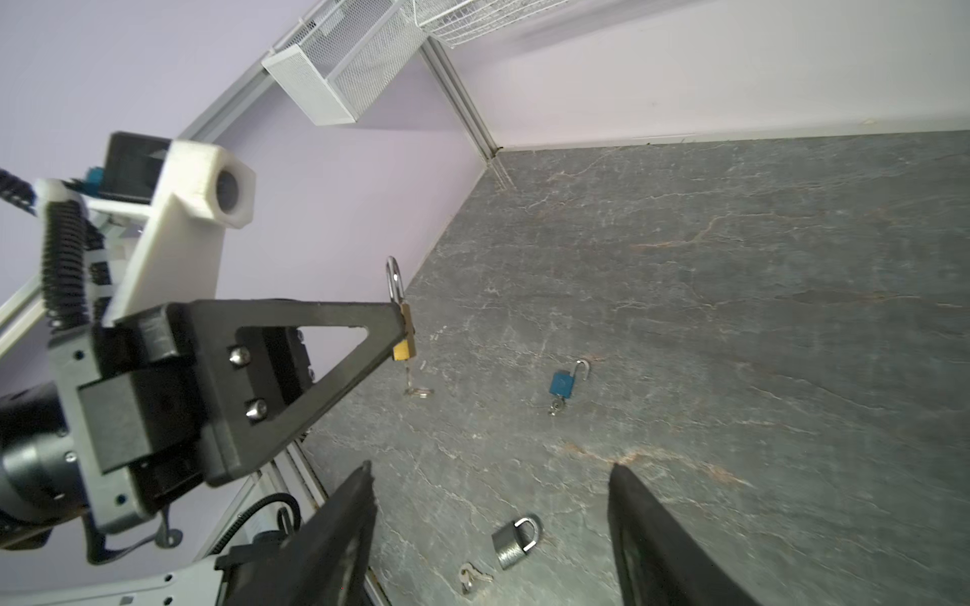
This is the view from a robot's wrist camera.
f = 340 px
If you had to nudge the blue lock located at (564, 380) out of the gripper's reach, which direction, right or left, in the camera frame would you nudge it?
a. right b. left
a

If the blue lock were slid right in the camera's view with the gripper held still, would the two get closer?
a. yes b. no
b

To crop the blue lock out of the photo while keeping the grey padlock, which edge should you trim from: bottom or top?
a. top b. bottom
a

